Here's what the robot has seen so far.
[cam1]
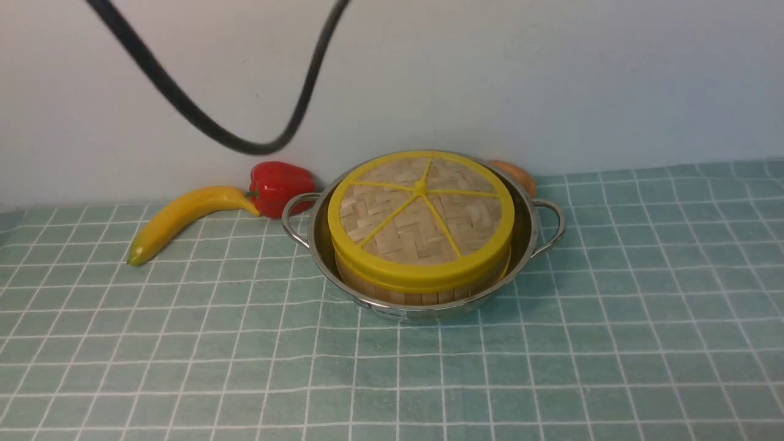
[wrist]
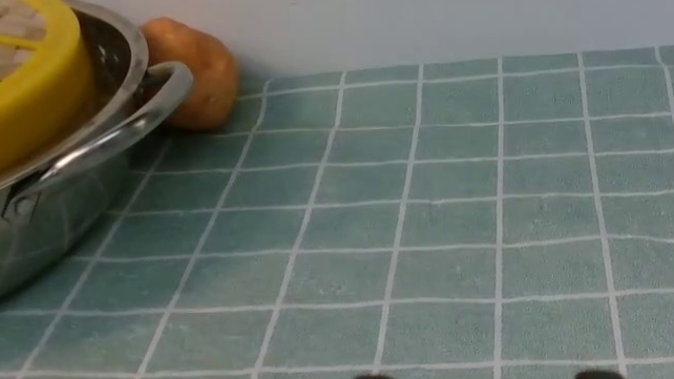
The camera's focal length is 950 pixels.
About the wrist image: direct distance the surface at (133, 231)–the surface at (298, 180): 3.0 inches.
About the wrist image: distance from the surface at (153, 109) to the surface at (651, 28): 10.5 inches.
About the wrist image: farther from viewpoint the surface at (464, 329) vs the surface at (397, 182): The surface at (397, 182).
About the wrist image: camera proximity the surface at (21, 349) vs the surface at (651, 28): The surface at (21, 349).
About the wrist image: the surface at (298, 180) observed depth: 17.7 inches.
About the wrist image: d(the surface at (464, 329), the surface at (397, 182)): 4.2 inches.
